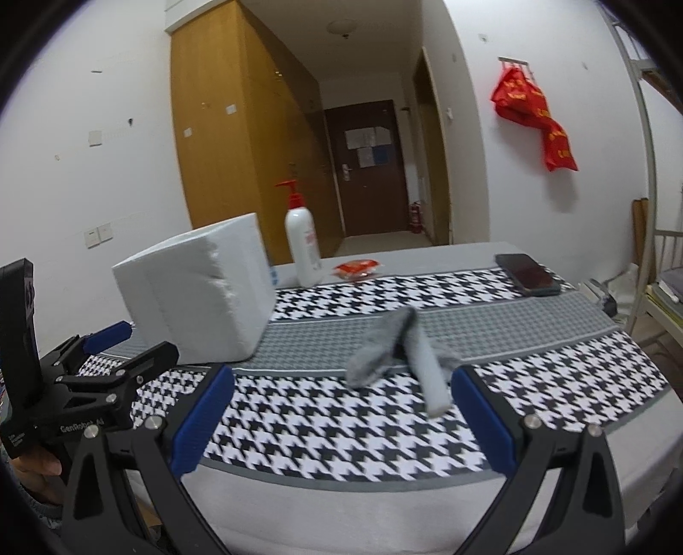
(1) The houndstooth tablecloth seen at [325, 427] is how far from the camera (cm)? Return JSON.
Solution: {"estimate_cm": 20.2}
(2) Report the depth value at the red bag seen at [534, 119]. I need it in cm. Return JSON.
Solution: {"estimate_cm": 82.3}
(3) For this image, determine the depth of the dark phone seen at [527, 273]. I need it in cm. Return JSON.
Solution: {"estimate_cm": 35.9}
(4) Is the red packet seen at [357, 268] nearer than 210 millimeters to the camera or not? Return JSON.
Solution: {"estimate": false}
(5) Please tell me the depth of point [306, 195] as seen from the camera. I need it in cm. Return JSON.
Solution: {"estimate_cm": 230.9}
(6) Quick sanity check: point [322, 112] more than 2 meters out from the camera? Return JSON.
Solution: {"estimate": true}
